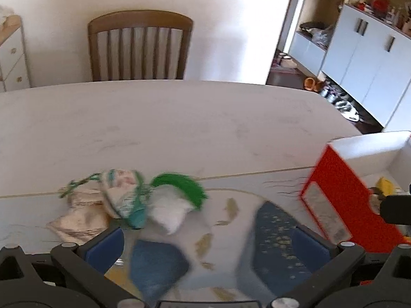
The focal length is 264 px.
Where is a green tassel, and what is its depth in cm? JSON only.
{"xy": [183, 188], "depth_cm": 32.7}
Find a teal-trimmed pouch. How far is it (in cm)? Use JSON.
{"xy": [123, 195], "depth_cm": 26.9}
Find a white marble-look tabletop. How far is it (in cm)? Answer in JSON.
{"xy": [141, 128], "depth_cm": 44.2}
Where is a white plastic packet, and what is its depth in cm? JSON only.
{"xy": [169, 212], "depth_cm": 30.5}
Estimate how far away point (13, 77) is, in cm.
78.9
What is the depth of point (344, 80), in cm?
220.3
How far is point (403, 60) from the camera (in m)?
1.533
